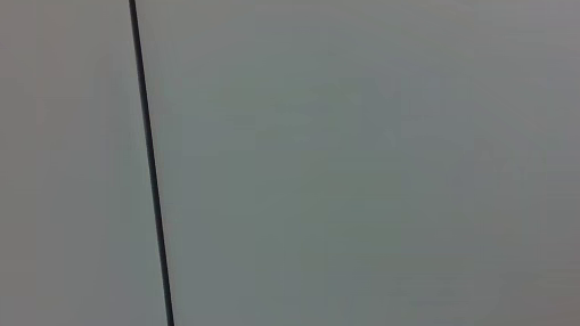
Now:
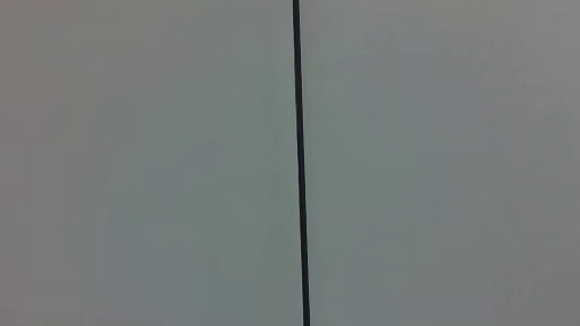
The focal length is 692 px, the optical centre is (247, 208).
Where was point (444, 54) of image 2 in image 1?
[279, 54]
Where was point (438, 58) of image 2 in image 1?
[273, 59]
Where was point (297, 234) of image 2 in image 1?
[155, 238]
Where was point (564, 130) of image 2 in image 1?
[393, 119]
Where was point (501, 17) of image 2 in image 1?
[328, 17]
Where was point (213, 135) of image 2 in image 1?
[61, 146]
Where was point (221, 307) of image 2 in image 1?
[84, 317]
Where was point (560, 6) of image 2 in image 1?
[380, 4]
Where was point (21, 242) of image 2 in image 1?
out of view
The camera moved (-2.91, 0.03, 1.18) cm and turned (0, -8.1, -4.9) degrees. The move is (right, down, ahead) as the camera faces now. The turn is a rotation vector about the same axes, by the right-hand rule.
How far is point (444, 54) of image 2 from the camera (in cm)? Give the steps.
Match in image 1: (279, 54)
Lens distortion: small
Without the rotation = (279, 54) rotated by (0, 8.1, 4.9) degrees = (392, 59)
Parallax in x = 392 - 444 = -52 px
Pixels from centre = 392 - 247 = 145 px
Depth = (focal length * move right - pixels from centre * move ahead) / parallax = (692 * (-2.91) - 145 * 1.18) / (-52) = (-2013.72 - 171.1) / (-52) = -2184.82 / (-52) = 42.0 cm
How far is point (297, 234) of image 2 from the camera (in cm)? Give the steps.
Match in image 1: (155, 238)
Lens distortion: small
Without the rotation = (155, 238) rotated by (0, 8.1, 4.9) degrees = (251, 234)
Parallax in x = 251 - 297 = -46 px
Pixels from centre = 251 - 247 = 4 px
Depth = (focal length * move right - pixels from centre * move ahead) / parallax = (692 * (-2.91) - 4 * 1.18) / (-46) = (-2013.72 - 4.72) / (-46) = -2018.44 / (-46) = 43.9 cm
